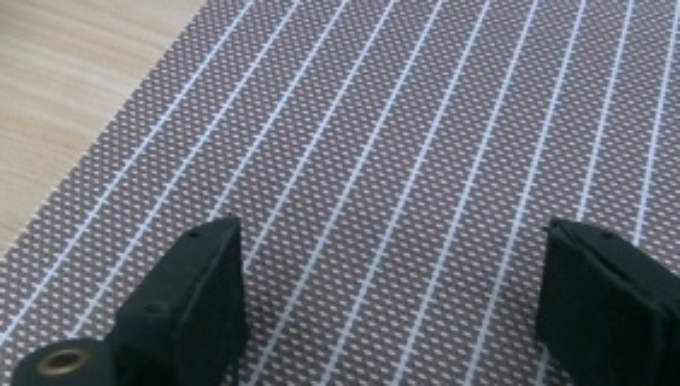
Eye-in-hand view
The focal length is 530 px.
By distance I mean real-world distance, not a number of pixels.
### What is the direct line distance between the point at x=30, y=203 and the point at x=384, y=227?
About 3.2 inches.

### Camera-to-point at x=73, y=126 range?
About 5.3 inches.

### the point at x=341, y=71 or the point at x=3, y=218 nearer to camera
The point at x=3, y=218.

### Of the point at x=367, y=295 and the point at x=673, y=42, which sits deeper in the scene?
The point at x=673, y=42.

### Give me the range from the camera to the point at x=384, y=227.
About 4.6 inches.

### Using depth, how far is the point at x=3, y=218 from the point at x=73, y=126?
About 1.1 inches.

